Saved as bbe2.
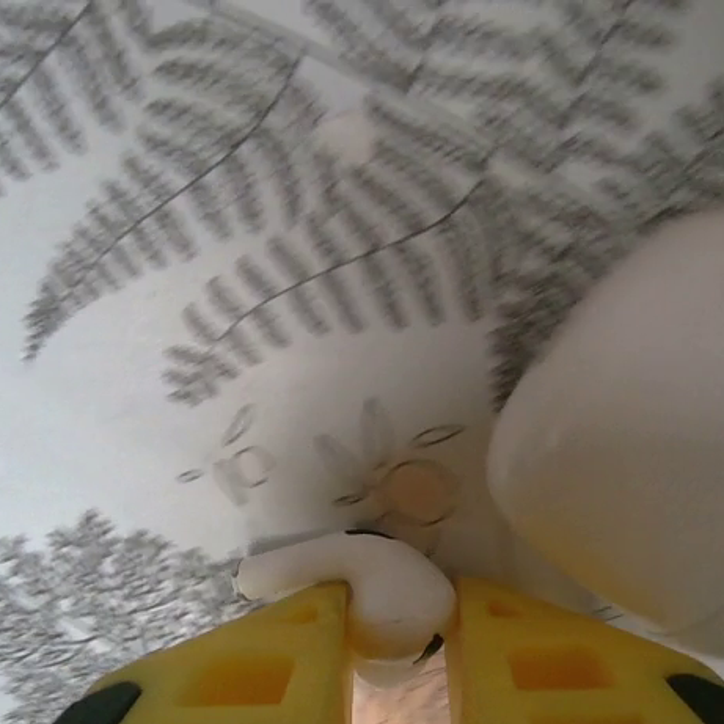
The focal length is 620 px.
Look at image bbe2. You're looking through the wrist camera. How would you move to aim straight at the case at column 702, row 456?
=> 0.034 m right and 0.034 m up should do it.
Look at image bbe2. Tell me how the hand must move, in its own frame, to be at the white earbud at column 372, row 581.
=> I'd say 0.004 m left, 0.011 m up and 0.005 m back.
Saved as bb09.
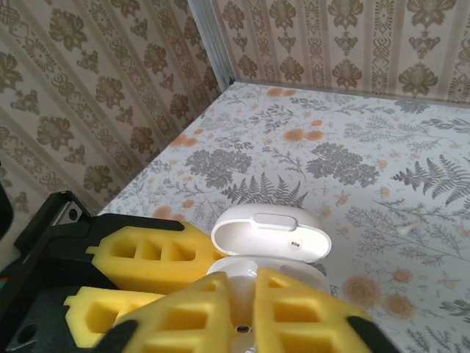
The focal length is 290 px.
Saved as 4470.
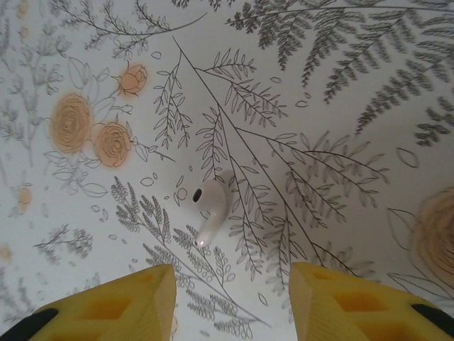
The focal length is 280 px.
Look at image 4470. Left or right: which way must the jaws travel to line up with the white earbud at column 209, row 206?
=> Left, judging by the image.
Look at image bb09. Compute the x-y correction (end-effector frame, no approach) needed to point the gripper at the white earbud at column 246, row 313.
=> Move the gripper 0.002 m right and 0.007 m down.
